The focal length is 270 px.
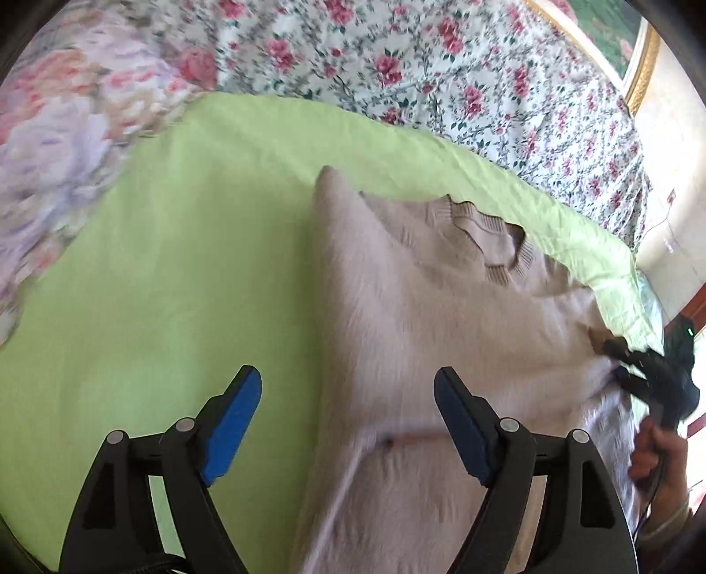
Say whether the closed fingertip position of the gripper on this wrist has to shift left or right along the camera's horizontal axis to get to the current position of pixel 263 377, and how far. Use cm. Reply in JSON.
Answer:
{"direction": "left", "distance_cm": 5.6}

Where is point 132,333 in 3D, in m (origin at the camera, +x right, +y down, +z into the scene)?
(-0.156, 0.026, 0.151)

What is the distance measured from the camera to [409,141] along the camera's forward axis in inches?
13.19

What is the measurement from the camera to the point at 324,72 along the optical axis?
0.914ft

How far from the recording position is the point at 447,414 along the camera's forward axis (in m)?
0.090

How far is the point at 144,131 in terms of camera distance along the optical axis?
230mm

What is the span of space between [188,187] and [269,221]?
9.8 cm

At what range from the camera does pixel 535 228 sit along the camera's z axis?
0.366 meters

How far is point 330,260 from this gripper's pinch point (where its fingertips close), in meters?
0.083

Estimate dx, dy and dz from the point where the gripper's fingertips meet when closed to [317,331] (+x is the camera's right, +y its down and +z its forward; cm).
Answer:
(-2.2, -1.0, 6.7)

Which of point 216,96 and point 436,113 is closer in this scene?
point 216,96

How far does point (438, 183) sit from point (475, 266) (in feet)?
0.426

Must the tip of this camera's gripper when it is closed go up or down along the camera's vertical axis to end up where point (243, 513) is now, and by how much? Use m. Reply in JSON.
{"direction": "down", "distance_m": 0.094}

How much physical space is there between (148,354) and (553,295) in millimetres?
447

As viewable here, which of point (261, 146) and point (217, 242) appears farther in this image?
point (261, 146)

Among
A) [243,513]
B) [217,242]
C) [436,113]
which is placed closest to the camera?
[243,513]

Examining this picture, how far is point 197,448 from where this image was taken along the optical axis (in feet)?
0.198

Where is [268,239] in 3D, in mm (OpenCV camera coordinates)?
(-69, -51, 226)

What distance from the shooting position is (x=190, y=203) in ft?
0.712

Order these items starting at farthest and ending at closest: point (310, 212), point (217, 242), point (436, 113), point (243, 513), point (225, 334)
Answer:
point (436, 113), point (310, 212), point (217, 242), point (225, 334), point (243, 513)

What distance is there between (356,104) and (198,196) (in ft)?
0.855

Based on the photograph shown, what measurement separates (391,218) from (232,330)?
0.176 m

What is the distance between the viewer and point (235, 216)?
0.741 ft

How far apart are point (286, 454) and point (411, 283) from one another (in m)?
0.160

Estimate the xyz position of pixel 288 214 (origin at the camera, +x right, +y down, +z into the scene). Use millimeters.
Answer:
(-56, -77, 243)

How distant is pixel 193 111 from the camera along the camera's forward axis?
25.9cm

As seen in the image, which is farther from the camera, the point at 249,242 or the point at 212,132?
the point at 212,132
